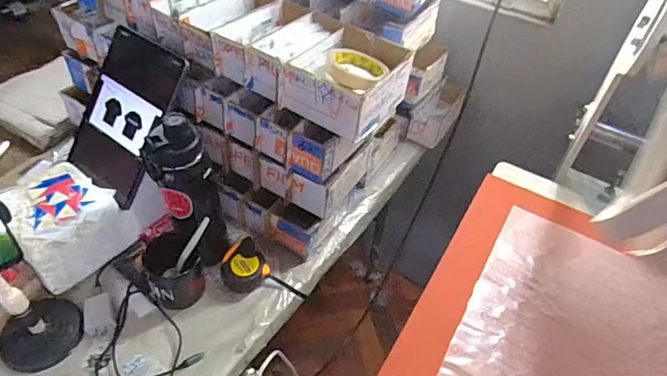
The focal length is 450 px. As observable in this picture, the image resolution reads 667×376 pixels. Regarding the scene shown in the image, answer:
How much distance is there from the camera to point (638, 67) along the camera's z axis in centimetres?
52.5

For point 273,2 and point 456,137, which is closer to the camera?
point 273,2

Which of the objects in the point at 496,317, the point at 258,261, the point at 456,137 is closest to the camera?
the point at 496,317

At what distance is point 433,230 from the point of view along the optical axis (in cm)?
124.6

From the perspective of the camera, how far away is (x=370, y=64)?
0.704 m

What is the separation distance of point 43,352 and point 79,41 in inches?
21.77

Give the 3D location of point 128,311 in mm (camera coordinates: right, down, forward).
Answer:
(-316, 190, 700)

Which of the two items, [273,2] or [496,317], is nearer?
[496,317]

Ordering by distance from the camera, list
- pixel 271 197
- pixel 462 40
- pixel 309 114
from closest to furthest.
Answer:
pixel 309 114 → pixel 271 197 → pixel 462 40

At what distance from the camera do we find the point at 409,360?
538 mm

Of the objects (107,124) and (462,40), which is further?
(462,40)

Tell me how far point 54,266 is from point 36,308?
6.9 centimetres

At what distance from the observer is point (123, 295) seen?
71.5 cm

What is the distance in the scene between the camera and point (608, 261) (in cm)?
65.4

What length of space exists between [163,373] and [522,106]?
0.900m

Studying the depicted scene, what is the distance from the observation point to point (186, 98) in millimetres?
744

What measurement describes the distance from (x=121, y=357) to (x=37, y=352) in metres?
0.115

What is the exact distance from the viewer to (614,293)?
62.0 centimetres

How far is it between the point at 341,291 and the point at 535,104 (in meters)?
0.876

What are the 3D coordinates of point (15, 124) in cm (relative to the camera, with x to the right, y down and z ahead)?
(-68.1, -13.6, 97.4)

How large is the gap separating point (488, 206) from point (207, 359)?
18.99 inches

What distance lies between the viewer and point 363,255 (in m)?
1.686

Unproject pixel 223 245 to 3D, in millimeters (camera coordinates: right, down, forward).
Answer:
(-190, 100, 786)
